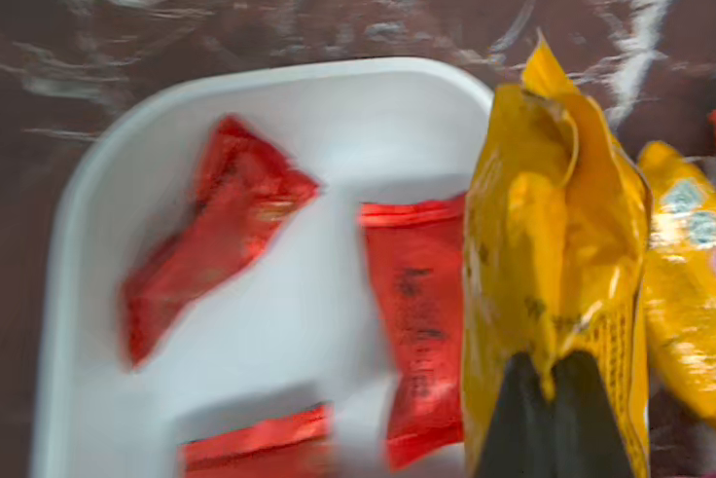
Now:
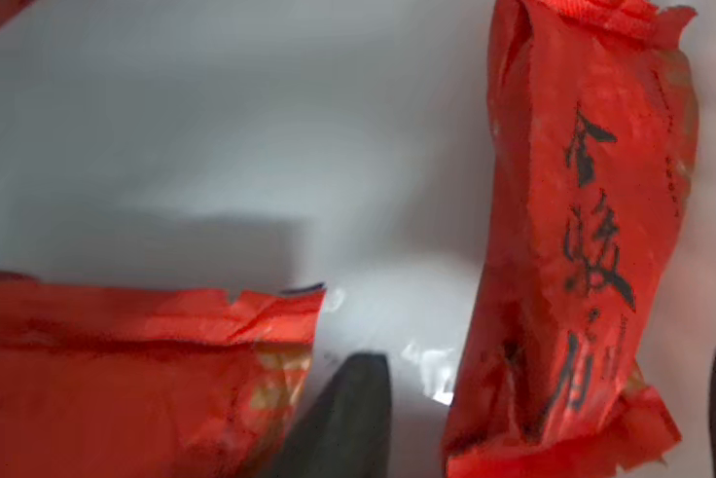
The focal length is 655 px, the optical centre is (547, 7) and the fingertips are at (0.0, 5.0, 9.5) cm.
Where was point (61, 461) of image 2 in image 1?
out of view
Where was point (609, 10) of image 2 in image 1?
[417, 213]
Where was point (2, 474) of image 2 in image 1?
out of view
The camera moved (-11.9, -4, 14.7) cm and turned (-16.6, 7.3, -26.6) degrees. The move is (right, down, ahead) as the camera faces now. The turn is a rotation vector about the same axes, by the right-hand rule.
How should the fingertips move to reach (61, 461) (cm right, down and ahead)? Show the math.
Same point in image 1: out of view, so can't triangulate
Depth by eye: about 9.7 cm
Right of the camera: about -7.2 cm
Down from the camera: about 6.3 cm
From the fingertips = (right, down, depth) - fingertips = (-7.2, 6.3, 9.7) - (0.0, 5.0, 9.5) = (-7.2, 1.3, 0.2) cm
Between the fingers? no
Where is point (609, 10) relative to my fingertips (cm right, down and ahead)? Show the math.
Same point in image 1: (417, 213)
Lens distortion: small
With the camera's turn undone = (417, 213) rotated by (16.6, -7.3, 26.6) degrees = (299, -71)
Disparity in x = 299 - 609 = -310 px
Pixels from centre = 299 - 547 = -248 px
Depth = (focal length * move right - pixels from centre * move ahead) / disparity = (655 * (-11.9) - (-248) * 14.7) / (-310) = (-7794.5 - (-3645.6)) / (-310) = -4148.9 / (-310) = 13.4 cm
Right of the camera = (x - centre x) * depth / focal length = (609 - 547) * 13.4 / 655 = 1.3 cm
Down from the camera = (y - centre y) * depth / focal length = (10 - 7) * 13.4 / 655 = 0.1 cm
From the fingertips = (right, down, depth) - fingertips = (1.3, 0.1, 13.4) - (0.0, 5.0, 9.5) = (1.3, -4.9, 3.9) cm
Between the fingers? no
